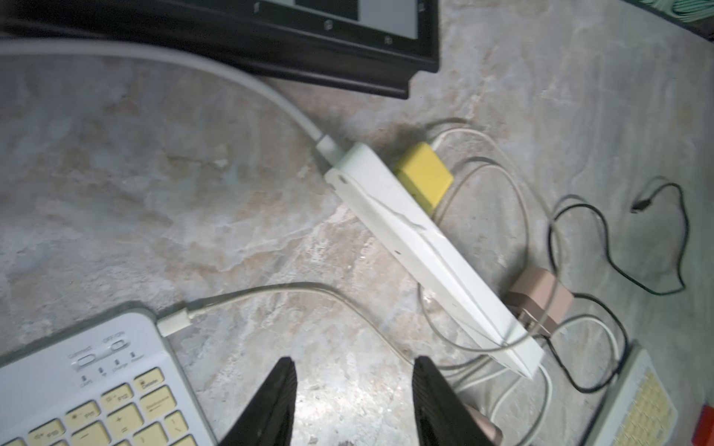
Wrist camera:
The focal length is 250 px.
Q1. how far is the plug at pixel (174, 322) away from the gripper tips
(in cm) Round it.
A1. The plug at pixel (174, 322) sits 13 cm from the gripper's fingertips.

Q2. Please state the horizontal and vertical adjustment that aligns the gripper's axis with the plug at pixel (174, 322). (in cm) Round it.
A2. In the gripper's own frame, pointing the fingers straight at the plug at pixel (174, 322) calls for a shift of 11 cm left and 3 cm down.

